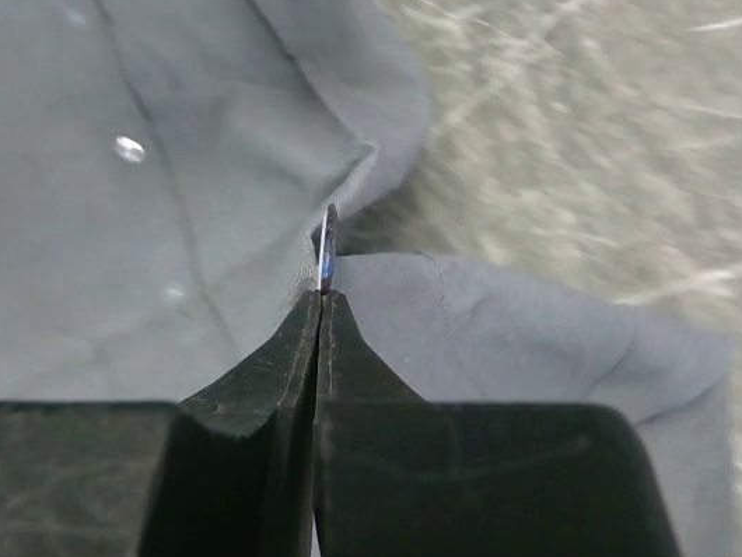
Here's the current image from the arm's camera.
Operator: How far should you strafe to line up with the garment at pixel 133,112 in centimeters?
Robot: Left: 11.3 cm
Operator: Tell me the along-axis distance from the gripper's tips to the garment at pixel 133,112. (Unit: centimeters)
Robot: Around 16.8 cm
